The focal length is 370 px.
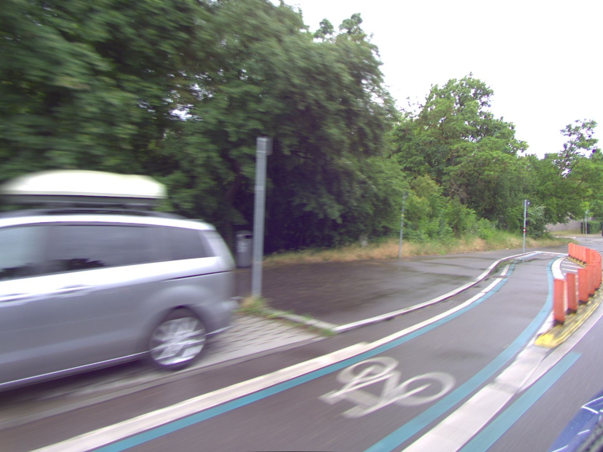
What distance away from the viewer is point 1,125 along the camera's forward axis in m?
6.67

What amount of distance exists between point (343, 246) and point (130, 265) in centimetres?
1190

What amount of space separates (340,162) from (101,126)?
7.28 meters

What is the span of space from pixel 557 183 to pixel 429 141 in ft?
37.2

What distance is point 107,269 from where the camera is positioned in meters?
3.47

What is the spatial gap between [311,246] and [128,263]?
36.9 ft

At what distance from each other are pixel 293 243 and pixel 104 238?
47.9 feet

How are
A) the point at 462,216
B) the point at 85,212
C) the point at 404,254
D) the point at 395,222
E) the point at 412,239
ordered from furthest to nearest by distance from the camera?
the point at 462,216, the point at 412,239, the point at 404,254, the point at 395,222, the point at 85,212

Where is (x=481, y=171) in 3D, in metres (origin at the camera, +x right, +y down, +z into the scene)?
(13.56, -3.98, 28.38)

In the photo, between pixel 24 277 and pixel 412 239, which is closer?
pixel 24 277

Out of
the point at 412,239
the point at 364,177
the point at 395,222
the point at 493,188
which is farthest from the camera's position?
the point at 493,188

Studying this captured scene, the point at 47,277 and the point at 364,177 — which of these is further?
the point at 364,177

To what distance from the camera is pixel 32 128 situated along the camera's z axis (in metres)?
6.85

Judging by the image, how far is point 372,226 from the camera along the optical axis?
57.0 ft

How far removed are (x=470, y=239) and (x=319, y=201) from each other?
1283cm

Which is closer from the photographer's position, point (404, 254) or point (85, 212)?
point (85, 212)

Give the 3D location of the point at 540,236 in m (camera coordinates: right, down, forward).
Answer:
(19.71, 0.85, 31.34)

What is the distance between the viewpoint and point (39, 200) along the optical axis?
355 cm

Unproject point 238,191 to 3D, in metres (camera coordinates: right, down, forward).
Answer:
(-2.65, -1.39, 15.71)

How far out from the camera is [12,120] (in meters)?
6.78

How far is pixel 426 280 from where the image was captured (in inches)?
376

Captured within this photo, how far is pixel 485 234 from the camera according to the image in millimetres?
22654

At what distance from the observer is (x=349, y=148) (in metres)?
11.5
